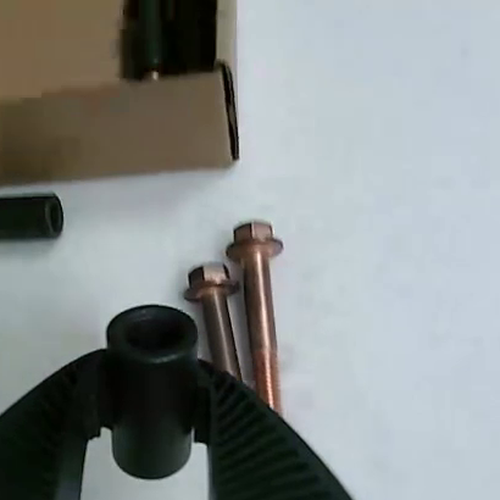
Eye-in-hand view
Question: What would the sleeve at (151, 415) measure tip to tip? I need it in cm. Round it. Leave out the unit.
Answer: 4

Question: What's the length of the vector from the sleeve at (151, 415) to the tabletop at (401, 183)? I need it in cm. Round it. Leave out the unit.
Answer: 15

Question: Would the sleeve at (151, 415) make it through a 5cm-wide passage? Answer yes or no.
Answer: Yes

Question: What's the camera depth reading for the tabletop at (401, 183)? I need it in cm. Round it. Leave out the unit.
Answer: 21

Question: If I'm looking through this camera, how far away is the sleeve at (151, 415)? I need it in cm. Round it. Leave out the unit.
Answer: 12

